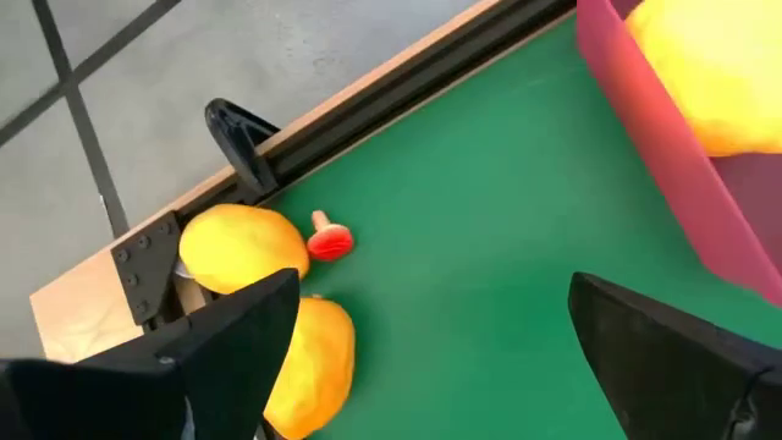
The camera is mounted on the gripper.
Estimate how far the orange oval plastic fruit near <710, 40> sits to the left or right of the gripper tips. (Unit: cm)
right 12.5
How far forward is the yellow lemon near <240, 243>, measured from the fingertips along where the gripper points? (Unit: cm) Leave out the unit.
11.0
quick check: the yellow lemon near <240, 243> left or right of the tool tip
left
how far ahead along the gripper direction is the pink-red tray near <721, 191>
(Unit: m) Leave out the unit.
0.053
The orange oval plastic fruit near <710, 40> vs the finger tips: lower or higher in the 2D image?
higher
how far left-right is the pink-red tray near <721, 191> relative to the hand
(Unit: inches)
right 4.7
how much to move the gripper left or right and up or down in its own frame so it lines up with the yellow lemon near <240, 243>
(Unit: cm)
left 9.8 and down 3.2
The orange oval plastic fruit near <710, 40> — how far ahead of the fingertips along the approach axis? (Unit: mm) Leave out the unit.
88
